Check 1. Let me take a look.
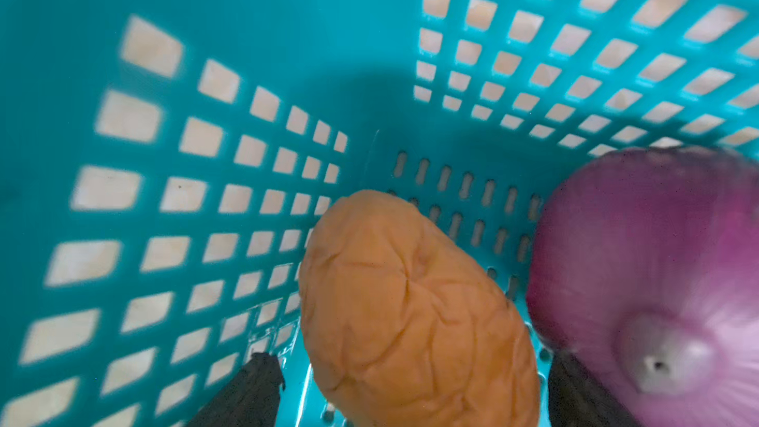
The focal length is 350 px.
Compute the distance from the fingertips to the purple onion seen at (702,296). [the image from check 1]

The gap between the jaw tips and the purple onion seen at (702,296) is about 71 mm.

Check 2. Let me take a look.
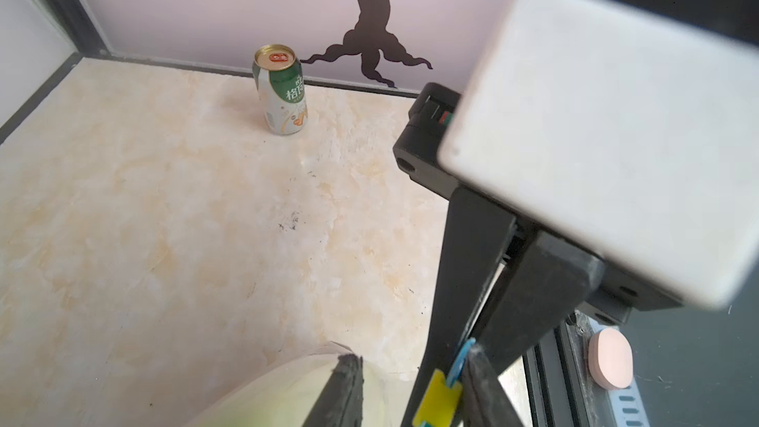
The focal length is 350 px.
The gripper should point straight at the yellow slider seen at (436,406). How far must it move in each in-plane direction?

Lining up the fingers on the yellow slider seen at (436,406) means moving them 9 mm to the right and 11 mm down.

